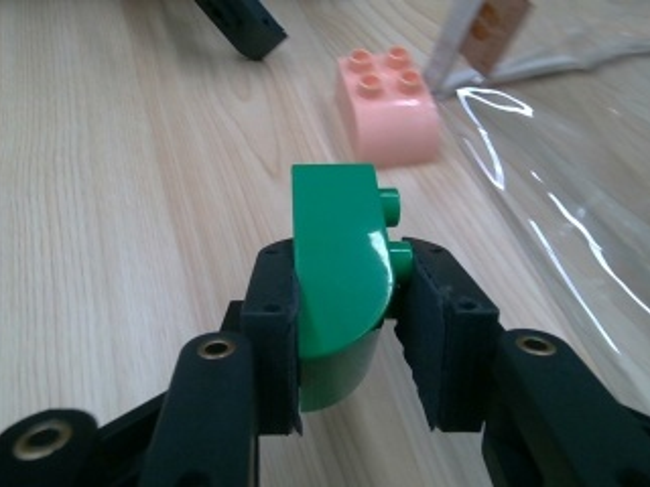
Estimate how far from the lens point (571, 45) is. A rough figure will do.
23 centimeters
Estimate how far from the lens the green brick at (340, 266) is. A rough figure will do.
8 centimeters
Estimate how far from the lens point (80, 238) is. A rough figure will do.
15 centimeters
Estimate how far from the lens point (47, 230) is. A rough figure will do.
15 centimeters
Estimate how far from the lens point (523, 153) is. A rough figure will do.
18 centimeters
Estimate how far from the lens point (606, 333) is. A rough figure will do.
14 centimeters
